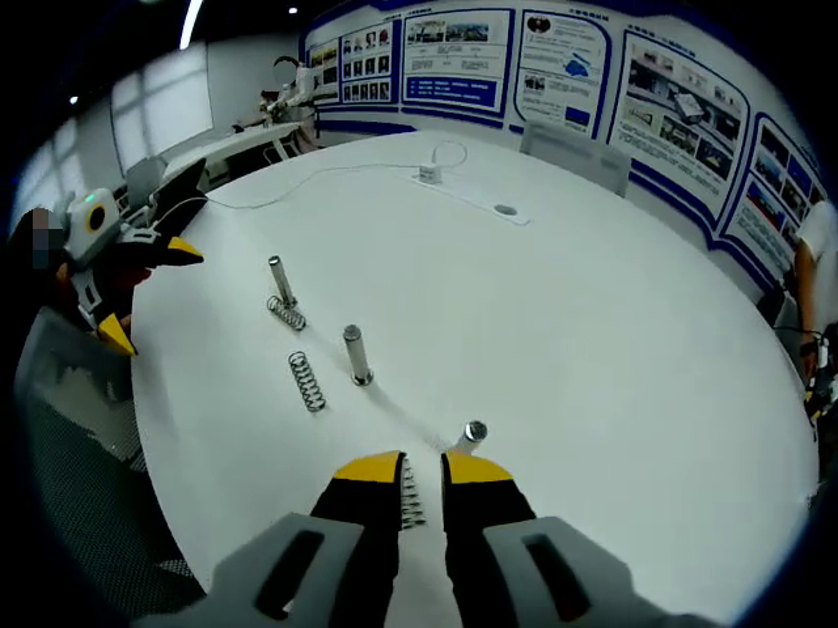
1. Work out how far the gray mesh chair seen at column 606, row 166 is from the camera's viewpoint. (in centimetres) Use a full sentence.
The estimated depth of the gray mesh chair seen at column 606, row 166 from the camera is 73.2 cm.
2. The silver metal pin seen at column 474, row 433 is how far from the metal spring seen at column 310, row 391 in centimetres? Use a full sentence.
Measured in 3D, the distance from the metal spring seen at column 310, row 391 to the silver metal pin seen at column 474, row 433 is 12.9 cm.
